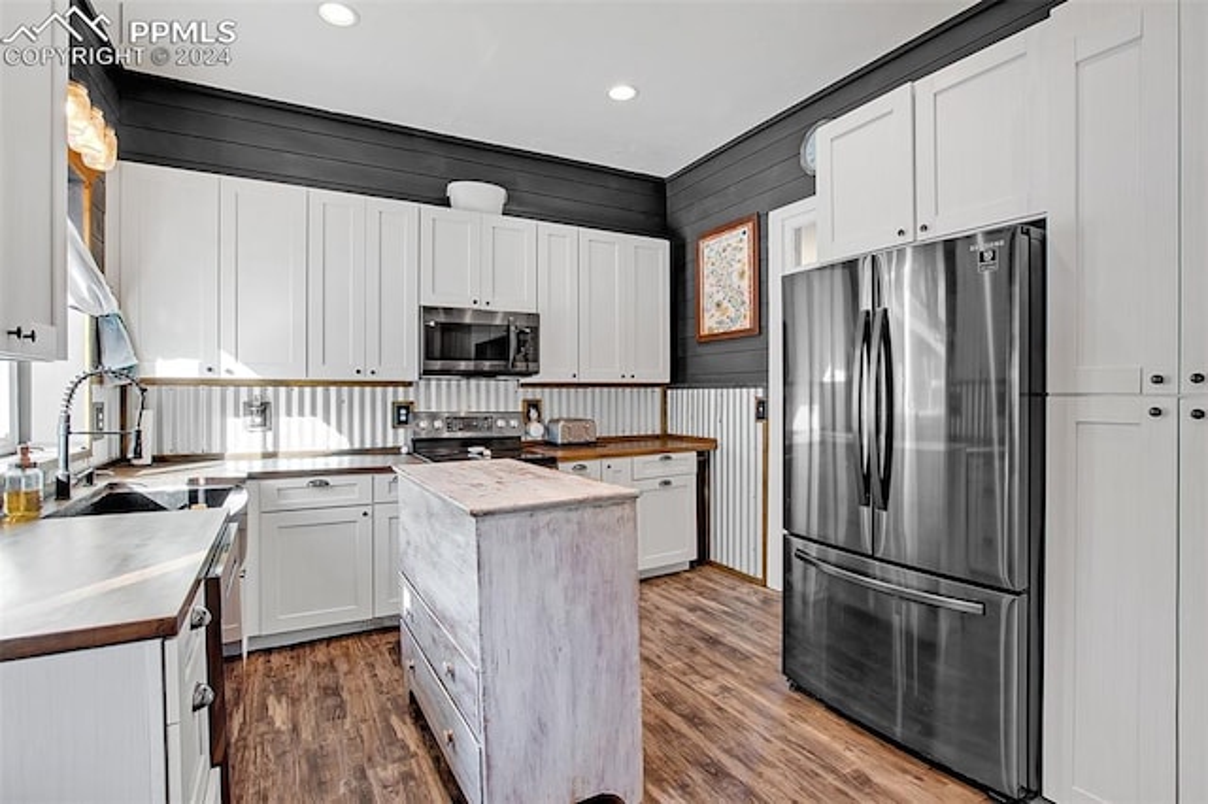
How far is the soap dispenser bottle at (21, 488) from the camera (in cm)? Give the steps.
Edges: (23, 444), (23, 521)
Real size ≈ 20.5 cm
Size in the image = 521 − 444 = 77 px
Focal length ≈ 640 px
Depth = focal length × real size ÷ size in the image = 640 × 20.5 ÷ 77 = 170.4 cm
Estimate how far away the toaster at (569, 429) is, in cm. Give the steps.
Edges: (546, 431), (597, 431)
Real size ≈ 33.6 cm
Size in the image = 597 − 546 = 51 px
Depth = focal length × real size ÷ size in the image = 640 × 33.6 ÷ 51 = 421.6 cm
